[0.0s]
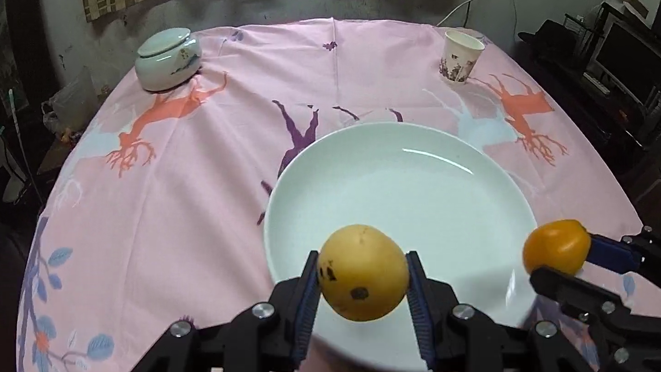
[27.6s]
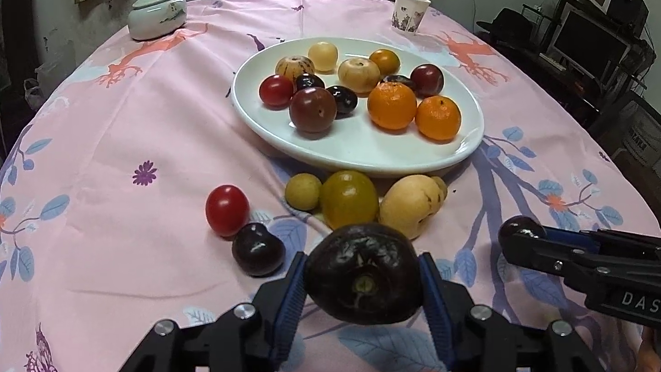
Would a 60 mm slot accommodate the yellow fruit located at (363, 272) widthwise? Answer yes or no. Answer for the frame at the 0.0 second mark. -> yes
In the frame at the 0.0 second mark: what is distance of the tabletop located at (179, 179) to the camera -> The camera is 276 mm from the tabletop located at (179, 179).
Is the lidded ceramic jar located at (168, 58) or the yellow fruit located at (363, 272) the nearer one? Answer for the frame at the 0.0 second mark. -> Closer: the yellow fruit
